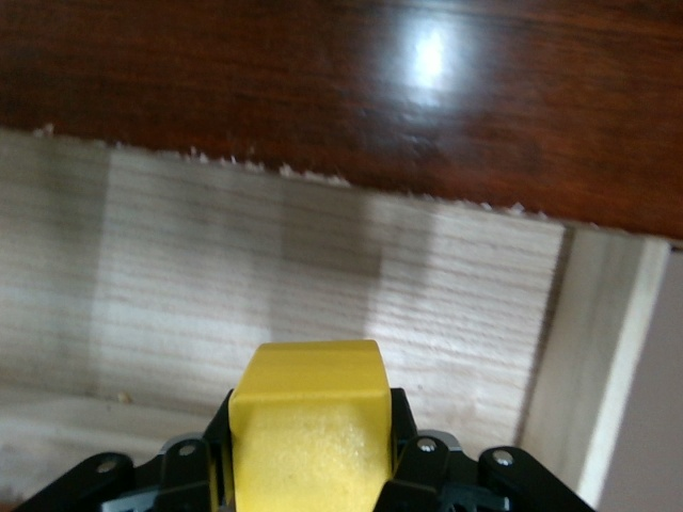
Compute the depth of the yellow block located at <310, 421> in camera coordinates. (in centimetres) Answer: Roughly 12.1 cm.
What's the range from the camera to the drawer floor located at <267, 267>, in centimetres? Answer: Roughly 20.9 cm.
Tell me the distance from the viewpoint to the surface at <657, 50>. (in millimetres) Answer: Roughly 117 mm.
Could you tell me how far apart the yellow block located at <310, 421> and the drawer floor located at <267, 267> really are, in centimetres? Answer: Roughly 10.2 cm.
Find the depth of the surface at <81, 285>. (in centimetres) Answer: Roughly 21.0 cm.
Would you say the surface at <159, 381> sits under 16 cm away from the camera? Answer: No.
